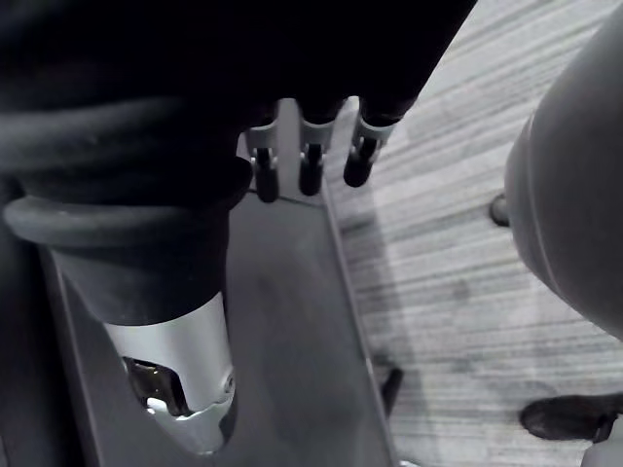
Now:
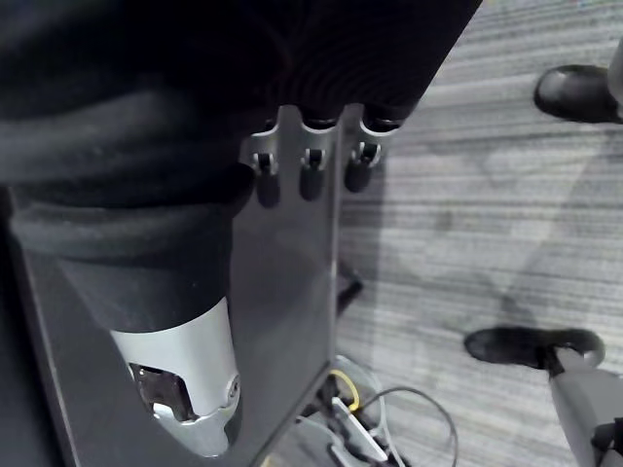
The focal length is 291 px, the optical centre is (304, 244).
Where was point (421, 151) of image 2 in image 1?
[416, 231]
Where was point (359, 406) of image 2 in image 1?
out of view
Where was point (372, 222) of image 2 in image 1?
[390, 304]
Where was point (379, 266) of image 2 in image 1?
[412, 347]
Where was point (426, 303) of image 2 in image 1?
[474, 377]
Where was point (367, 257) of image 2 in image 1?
[397, 340]
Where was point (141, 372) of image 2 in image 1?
on the gripper
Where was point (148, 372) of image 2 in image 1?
on the gripper
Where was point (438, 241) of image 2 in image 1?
[462, 310]
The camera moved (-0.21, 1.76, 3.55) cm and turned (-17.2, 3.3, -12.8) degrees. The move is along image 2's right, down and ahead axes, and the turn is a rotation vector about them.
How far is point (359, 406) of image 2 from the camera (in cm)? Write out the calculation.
Match in image 1: out of view, so can't triangulate
Depth by eye ≈ 68.1 cm
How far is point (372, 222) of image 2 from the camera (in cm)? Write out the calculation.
Match in image 1: (390, 304)
Lens distortion: small
With the camera's turn undone = (390, 304) rotated by (17.2, -3.3, 12.8) degrees = (365, 231)
Shift in y = 231 - 222 = 9 px, too small to triangulate
Depth by eye ≈ 56.5 cm
